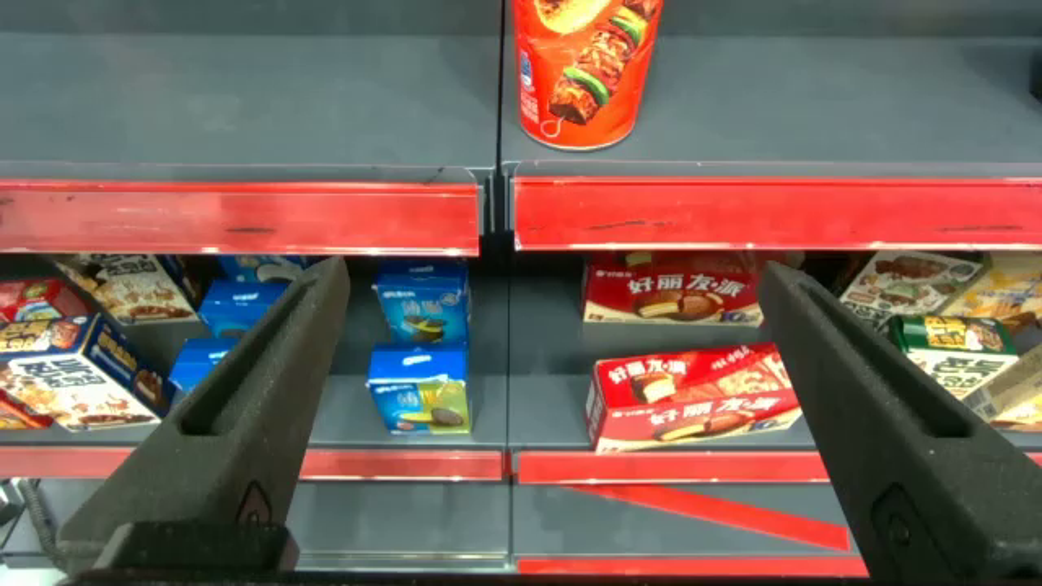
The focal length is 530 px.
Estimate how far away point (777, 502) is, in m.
0.858
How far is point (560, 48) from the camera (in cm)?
24.3
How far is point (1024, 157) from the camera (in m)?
0.277
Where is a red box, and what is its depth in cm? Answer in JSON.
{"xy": [696, 396], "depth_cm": 50.9}
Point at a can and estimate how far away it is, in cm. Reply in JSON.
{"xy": [583, 39], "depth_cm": 24.0}
